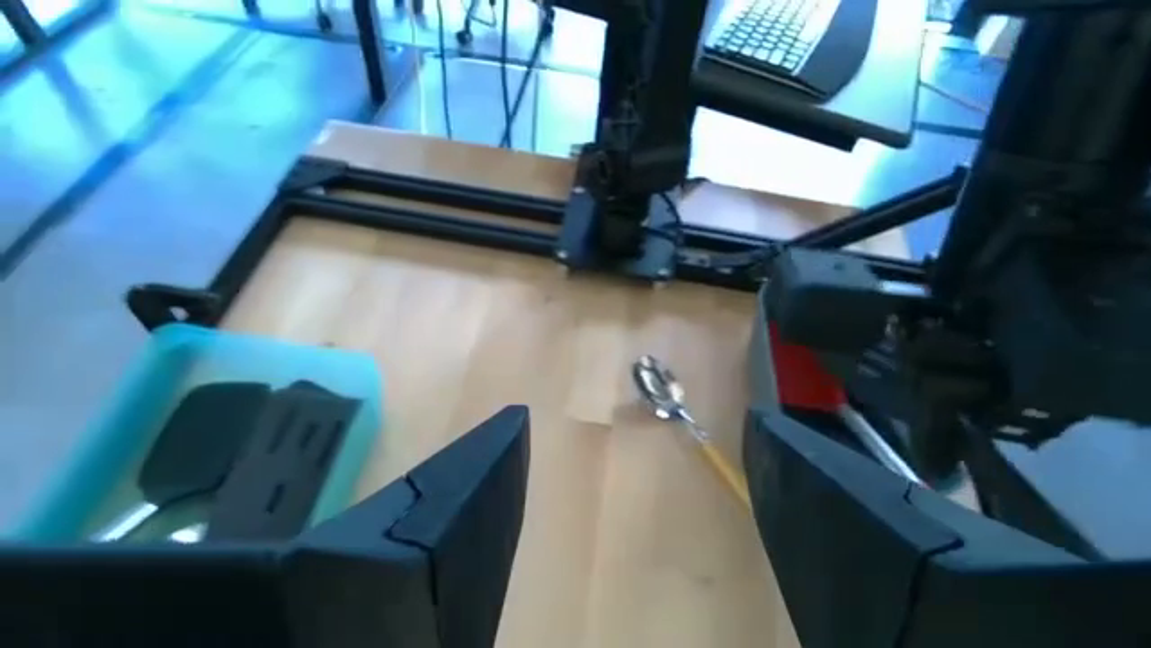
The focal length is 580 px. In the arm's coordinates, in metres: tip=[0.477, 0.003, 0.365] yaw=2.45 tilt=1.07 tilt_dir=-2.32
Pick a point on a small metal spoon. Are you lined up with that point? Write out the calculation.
Small metal spoon: pixel (664, 389)
Going straight down, the gripper lands: below the picture
Offset right in the picture ≈ 0.103 m
Offset up in the picture ≈ 0.255 m
Picture right, in the arm's axes = (cos(yaw), sin(yaw)) = (cos(2.45), sin(2.45)) = (-0.770, 0.638)
Picture up, in the arm's axes = (-sin(yaw), cos(yaw)) = (-0.638, -0.770)
Move = offset right × picture right + offset up × picture up = 0.103 × (-0.770, 0.638) + 0.255 × (-0.638, -0.770) = (-0.242, -0.131) m
Target = tip + move = (0.477, 0.003) + (-0.242, -0.131) = (0.235, -0.128) m
Length of the move = √((-0.242)² + (-0.131)²) = 0.275 m
Lined up (within 0.02 m)? 0.275 ≥ 0.02, so no
